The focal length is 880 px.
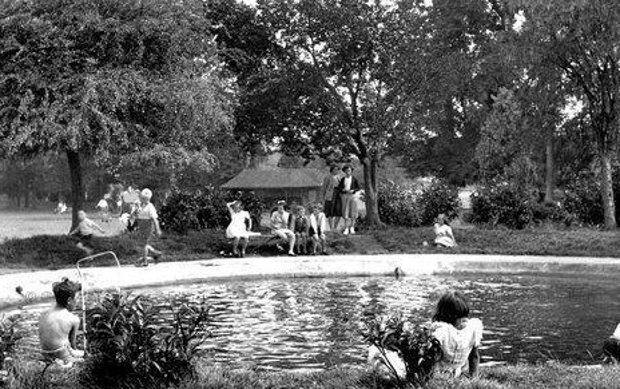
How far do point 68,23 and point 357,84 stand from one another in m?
11.6

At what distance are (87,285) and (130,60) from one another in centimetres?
866

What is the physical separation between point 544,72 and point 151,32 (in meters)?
13.4

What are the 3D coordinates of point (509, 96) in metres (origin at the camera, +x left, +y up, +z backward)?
(-7.12, 3.47, -31.03)

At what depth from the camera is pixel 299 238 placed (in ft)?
81.0

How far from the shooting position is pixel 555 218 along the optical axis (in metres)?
29.3

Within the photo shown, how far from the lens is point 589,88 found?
2930 centimetres

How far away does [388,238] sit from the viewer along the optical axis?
2668 centimetres

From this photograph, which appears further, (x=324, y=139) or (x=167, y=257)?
(x=324, y=139)

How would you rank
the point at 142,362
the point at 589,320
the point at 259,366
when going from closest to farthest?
the point at 142,362 → the point at 259,366 → the point at 589,320

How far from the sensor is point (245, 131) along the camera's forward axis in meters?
31.7

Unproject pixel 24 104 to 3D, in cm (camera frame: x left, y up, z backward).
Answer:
(702, 221, -2175)

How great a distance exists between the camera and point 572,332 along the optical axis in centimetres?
1245

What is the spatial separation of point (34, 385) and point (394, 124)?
82.2 ft

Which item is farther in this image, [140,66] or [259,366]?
[140,66]

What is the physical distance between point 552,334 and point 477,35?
33.3 metres

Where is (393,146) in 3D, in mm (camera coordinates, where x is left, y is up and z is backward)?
(-3070, 1768, -32153)

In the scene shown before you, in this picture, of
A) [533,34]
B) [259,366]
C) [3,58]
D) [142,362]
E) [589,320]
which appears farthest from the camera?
[533,34]

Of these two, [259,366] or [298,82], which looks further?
[298,82]

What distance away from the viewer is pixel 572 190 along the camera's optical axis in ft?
100

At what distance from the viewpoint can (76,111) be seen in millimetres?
22155

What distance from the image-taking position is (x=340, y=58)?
3074cm

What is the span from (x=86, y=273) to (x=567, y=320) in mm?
10530
